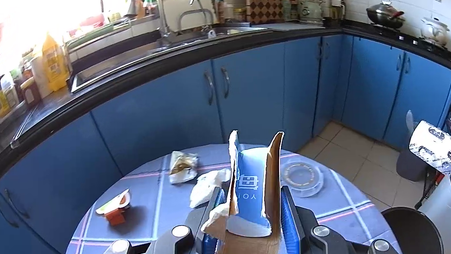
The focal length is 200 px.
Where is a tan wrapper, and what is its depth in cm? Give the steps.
Location: (182, 166)
Edges: (169, 167), (197, 170)
Apparent size = √((197 − 169)² + (170 − 167)²) = 28 px
Actual size ≈ 5.3 cm
Distance = focal length × actual size ÷ apparent size = 200 × 5.3 ÷ 28 = 37.9 cm
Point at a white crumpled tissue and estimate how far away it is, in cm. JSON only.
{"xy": [206, 185], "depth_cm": 33.5}
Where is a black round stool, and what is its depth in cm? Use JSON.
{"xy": [413, 236], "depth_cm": 34.6}
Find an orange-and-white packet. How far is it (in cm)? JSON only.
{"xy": [114, 209], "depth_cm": 27.5}
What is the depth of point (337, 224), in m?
0.285
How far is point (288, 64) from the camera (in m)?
0.857
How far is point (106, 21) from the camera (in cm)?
57.6
